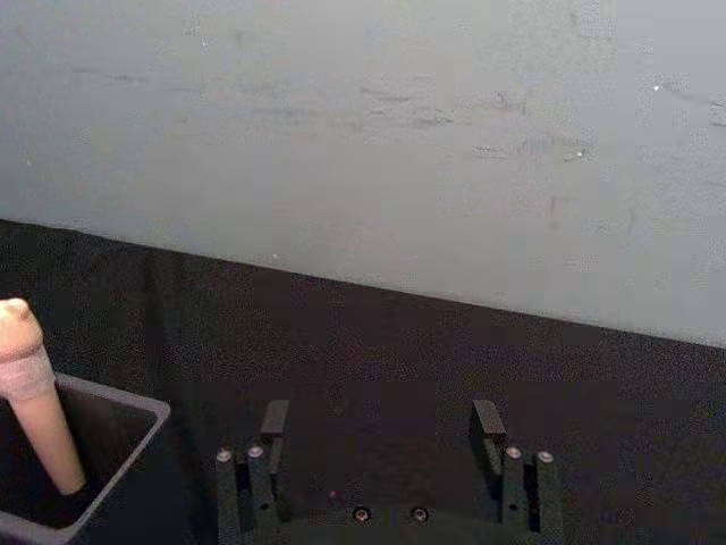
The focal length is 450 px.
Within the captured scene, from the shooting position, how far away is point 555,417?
322 mm

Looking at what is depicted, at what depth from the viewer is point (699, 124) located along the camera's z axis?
315 millimetres

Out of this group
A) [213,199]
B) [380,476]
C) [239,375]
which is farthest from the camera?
[213,199]

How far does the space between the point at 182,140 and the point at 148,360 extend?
0.210 meters

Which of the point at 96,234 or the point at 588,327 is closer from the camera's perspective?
the point at 588,327

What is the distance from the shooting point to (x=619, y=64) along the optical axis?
308 mm

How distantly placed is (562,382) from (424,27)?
28.9cm

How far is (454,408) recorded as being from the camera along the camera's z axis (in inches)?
12.77

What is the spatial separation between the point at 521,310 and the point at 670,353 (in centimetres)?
12.7

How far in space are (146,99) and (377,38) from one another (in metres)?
0.225

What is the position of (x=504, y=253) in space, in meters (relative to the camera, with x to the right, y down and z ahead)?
(0.130, -0.017, 0.403)

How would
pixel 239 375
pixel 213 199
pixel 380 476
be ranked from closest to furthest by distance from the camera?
pixel 380 476, pixel 239 375, pixel 213 199

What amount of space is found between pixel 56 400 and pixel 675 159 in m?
0.405

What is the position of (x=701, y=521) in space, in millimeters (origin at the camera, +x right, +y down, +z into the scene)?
(202, 147, 263)

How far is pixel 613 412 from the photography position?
32.7 cm

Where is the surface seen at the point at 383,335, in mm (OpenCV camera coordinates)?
(21, 54, 387)

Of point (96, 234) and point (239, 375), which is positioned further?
point (96, 234)

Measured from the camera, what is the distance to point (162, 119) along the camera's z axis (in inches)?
16.47

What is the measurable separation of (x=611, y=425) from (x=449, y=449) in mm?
122

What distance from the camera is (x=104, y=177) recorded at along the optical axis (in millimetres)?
472

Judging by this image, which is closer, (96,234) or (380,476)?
(380,476)

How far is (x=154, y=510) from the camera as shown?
0.528 feet

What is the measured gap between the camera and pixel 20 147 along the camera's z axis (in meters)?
0.478
